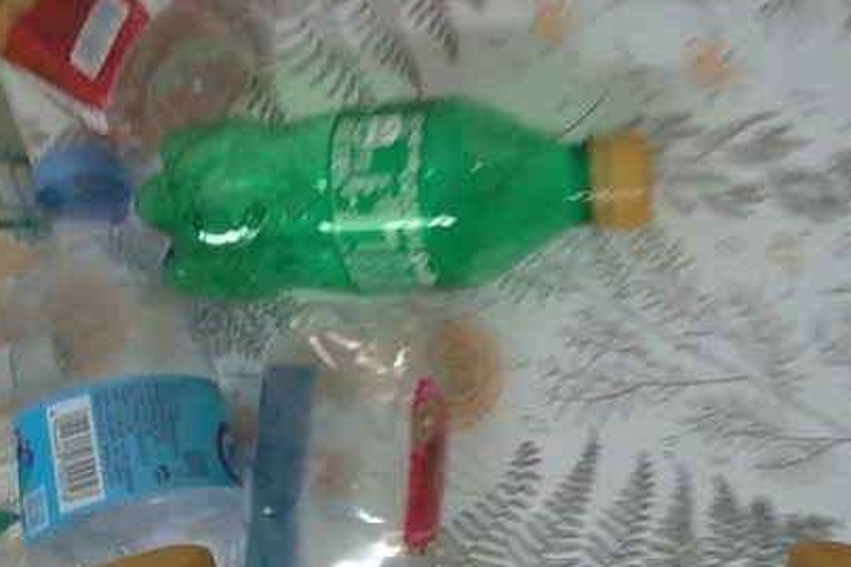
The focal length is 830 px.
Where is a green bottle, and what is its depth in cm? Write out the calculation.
Pixel: (413, 192)
Opposite edges: (140, 212), (649, 180)
Span in pixels = sqrt((649 - 140)^2 + (212 - 180)^2) = 510 px
True span ≈ 16.0 cm
Distance from the camera = focal length * true span / span in pixels = 830 * 16.0 / 510 = 26.0 cm
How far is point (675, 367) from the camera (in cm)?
28.0
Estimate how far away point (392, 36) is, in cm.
30.8
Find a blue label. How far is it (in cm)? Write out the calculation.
Pixel: (100, 445)
Opposite edges: (102, 384), (133, 498)
Span in pixels = sqrt((133 - 102)^2 + (498 - 384)^2) = 118 px
True span ≈ 3.6 cm
Distance from the camera = focal length * true span / span in pixels = 830 * 3.6 / 118 = 25.3 cm
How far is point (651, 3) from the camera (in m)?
0.291
